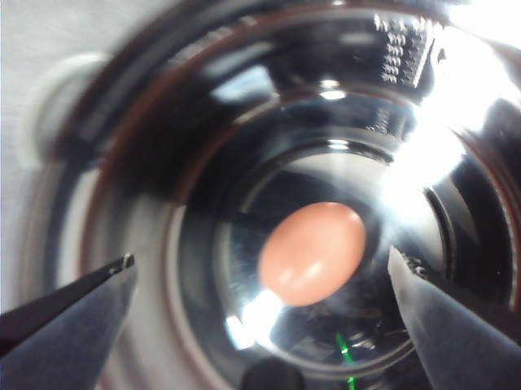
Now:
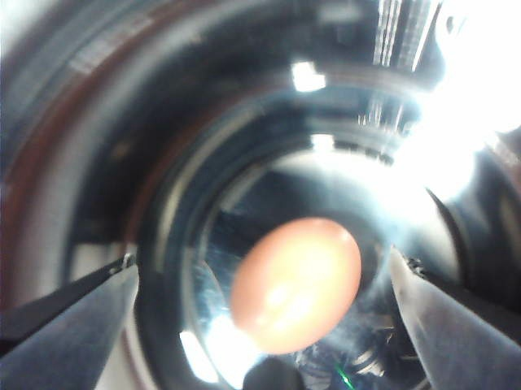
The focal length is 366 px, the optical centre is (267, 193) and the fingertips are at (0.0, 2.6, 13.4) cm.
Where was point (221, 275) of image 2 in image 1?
[250, 248]
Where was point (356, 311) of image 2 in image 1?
[356, 278]
